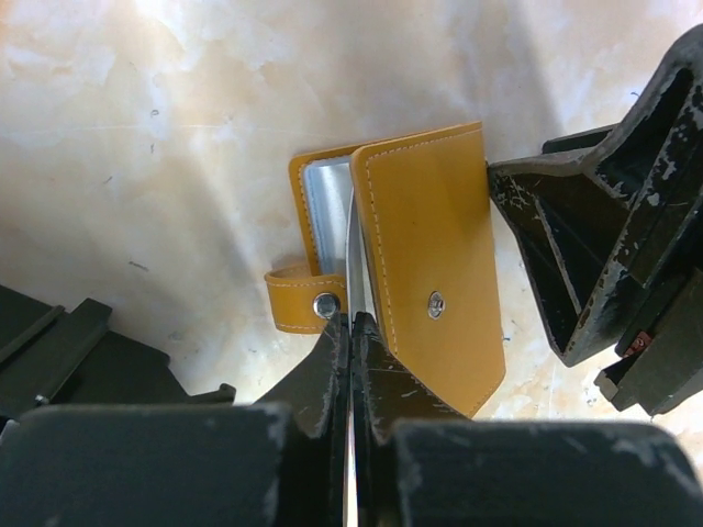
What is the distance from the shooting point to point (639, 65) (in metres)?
0.19

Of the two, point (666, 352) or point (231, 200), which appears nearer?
point (666, 352)

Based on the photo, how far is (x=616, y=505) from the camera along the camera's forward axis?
0.03 m

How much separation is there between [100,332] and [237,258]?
0.05m

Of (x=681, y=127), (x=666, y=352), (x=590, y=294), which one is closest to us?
(x=681, y=127)

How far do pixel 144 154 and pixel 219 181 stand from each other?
0.089 ft

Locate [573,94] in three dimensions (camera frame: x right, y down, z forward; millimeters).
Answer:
(90, -68, 190)

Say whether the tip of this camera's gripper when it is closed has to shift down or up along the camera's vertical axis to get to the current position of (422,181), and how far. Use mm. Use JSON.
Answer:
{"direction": "up", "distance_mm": 46}

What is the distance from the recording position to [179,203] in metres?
0.17

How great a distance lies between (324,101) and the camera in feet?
0.57

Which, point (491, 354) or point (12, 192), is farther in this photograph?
point (491, 354)

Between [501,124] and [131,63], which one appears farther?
[501,124]

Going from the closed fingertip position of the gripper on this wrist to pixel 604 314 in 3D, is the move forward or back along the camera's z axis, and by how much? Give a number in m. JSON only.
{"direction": "back", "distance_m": 0.030}

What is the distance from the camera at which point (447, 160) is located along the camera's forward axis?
0.16 m

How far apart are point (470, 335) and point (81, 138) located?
15.7 cm

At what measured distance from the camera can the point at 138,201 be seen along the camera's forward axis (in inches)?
6.77

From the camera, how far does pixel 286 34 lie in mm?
167

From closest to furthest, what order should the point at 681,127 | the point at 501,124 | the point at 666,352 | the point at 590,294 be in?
the point at 681,127 < the point at 666,352 < the point at 590,294 < the point at 501,124

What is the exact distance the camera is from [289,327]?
177 mm

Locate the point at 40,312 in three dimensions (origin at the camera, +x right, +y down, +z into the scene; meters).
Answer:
(-0.109, 0.017, 0.164)

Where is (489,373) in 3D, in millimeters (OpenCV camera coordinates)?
(57, 45, 194)

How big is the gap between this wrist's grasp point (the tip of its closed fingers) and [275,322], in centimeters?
4.6

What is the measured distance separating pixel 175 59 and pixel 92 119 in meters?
0.04

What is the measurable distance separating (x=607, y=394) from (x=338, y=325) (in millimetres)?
77

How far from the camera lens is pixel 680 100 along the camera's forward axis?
0.08 meters

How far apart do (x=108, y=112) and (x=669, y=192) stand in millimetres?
166

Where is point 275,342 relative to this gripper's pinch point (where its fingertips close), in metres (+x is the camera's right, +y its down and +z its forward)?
(-0.032, 0.013, 0.046)
